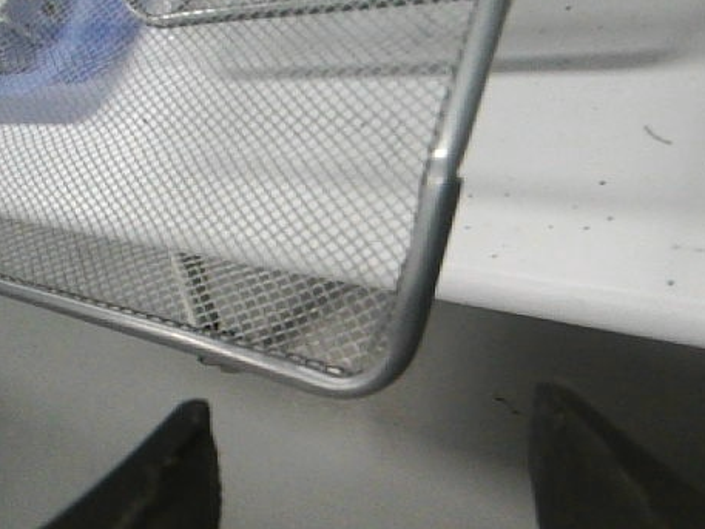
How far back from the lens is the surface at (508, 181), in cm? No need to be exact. About 27 centimetres from the camera.
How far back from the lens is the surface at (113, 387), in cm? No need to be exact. About 138 centimetres from the camera.
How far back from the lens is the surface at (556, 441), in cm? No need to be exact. About 10 centimetres from the camera.
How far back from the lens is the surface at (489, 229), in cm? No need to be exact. About 26 centimetres from the camera.
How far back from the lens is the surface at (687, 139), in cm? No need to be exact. About 23 centimetres from the camera.
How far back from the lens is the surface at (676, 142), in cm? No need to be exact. About 24 centimetres from the camera.
